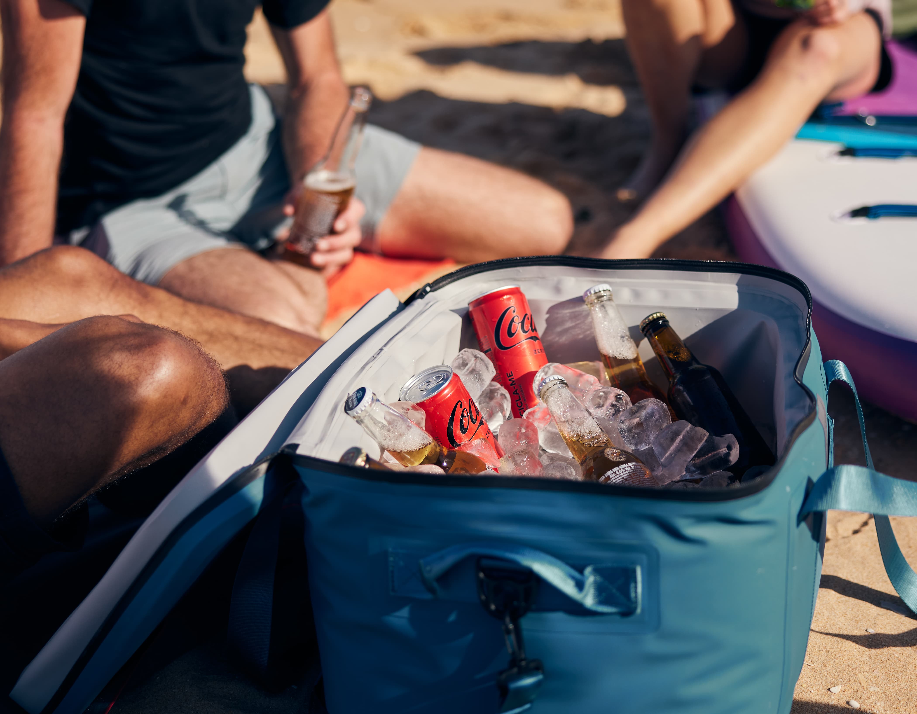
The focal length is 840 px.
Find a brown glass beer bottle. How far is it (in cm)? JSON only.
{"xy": [704, 395], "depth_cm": 78.3}
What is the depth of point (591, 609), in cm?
60.0
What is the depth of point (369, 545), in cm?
62.7
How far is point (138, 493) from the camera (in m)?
0.79
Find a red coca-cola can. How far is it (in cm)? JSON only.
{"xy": [510, 342], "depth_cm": 83.0}
